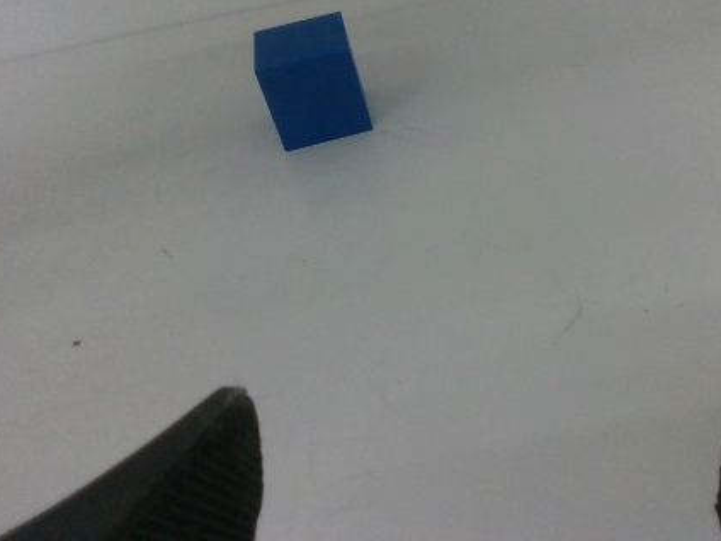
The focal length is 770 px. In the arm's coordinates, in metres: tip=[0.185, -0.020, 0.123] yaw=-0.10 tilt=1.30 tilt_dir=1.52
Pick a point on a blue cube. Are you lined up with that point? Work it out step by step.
Blue cube: at (306, 72)
Spot straight below the gripper: below the picture
Error right in the picture ≈ -0.095 m
Error up in the picture ≈ 0.304 m
Picture right, in the arm's axes = (cos(yaw), sin(yaw)) = (cos(-0.10), sin(-0.10)) = (0.995, -0.100)
Picture up, in the arm's axes = (-sin(yaw), cos(yaw)) = (0.100, 0.995)
Move = error right · picture right + error up · picture up = -0.095 · (0.995, -0.100) + 0.304 · (0.100, 0.995) = (-0.064, 0.312) m
Goal = tip + move = (0.185, -0.020) + (-0.064, 0.312) = (0.121, 0.292) m
Distance to move = √((-0.064)² + 0.312²) = 0.318 m
Lined up (within 0.02 m)? 0.318 ≥ 0.02, so no
